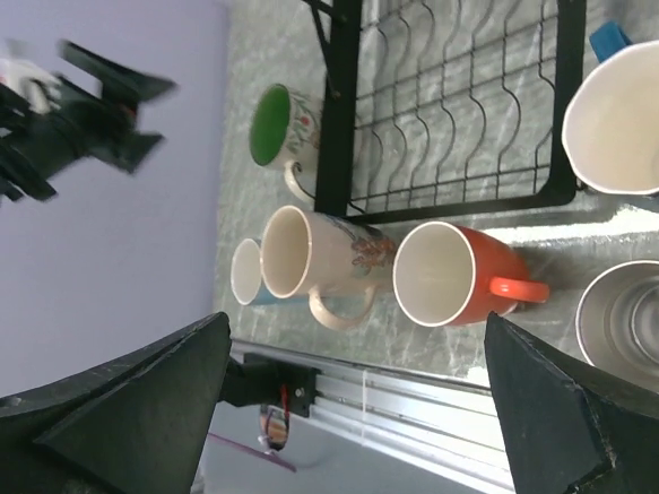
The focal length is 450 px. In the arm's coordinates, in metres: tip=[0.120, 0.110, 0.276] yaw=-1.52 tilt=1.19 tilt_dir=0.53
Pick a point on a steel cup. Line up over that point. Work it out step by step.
Steel cup: pixel (650, 326)
Going straight down, the gripper lands at: (610, 318)
Offset right in the image ~ 0.011 m
Offset up in the image ~ -0.006 m
Image right, in the arm's axes = (cos(yaw), sin(yaw)) = (cos(-1.52), sin(-1.52)) = (0.051, -0.999)
Image up, in the arm's axes = (-sin(yaw), cos(yaw)) = (0.999, 0.051)
Move = offset right * image right + offset up * image up = 0.011 * (0.051, -0.999) + (-0.006) * (0.999, 0.051) = (-0.005, -0.011) m
New position = tip + move = (0.120, 0.110) + (-0.005, -0.011) = (0.115, 0.099) m
Distance to move = sqrt((-0.005)**2 + (-0.011)**2) = 0.012 m
Lined up before the move (within 0.02 m)? 0.012 < 0.02, so yes
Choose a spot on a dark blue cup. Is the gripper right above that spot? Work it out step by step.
Dark blue cup: pixel (644, 119)
Going straight down, the gripper lands at: (610, 318)
Offset right in the image ~ 0.025 m
Offset up in the image ~ 0.128 m
Image right, in the arm's axes = (cos(yaw), sin(yaw)) = (cos(-1.52), sin(-1.52)) = (0.051, -0.999)
Image up, in the arm's axes = (-sin(yaw), cos(yaw)) = (0.999, 0.051)
Move = offset right * image right + offset up * image up = 0.025 * (0.051, -0.999) + 0.128 * (0.999, 0.051) = (0.129, -0.018) m
New position = tip + move = (0.120, 0.110) + (0.129, -0.018) = (0.249, 0.092) m
Distance to move = sqrt(0.129**2 + (-0.018)**2) = 0.130 m
Lined up (within 0.02 m)? 0.130 >= 0.02, so no
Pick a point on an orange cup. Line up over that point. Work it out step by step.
Orange cup: pixel (447, 275)
Going straight down, the gripper lands at: (610, 318)
Offset right in the image ~ -0.140 m
Offset up in the image ~ 0.037 m
Image right, in the arm's axes = (cos(yaw), sin(yaw)) = (cos(-1.52), sin(-1.52)) = (0.051, -0.999)
Image up, in the arm's axes = (-sin(yaw), cos(yaw)) = (0.999, 0.051)
Move = offset right * image right + offset up * image up = -0.140 * (0.051, -0.999) + 0.037 * (0.999, 0.051) = (0.030, 0.142) m
New position = tip + move = (0.120, 0.110) + (0.030, 0.142) = (0.150, 0.252) m
Distance to move = sqrt(0.030**2 + 0.142**2) = 0.145 m
Lined up before the move (within 0.02 m)? 0.145 >= 0.02, so no
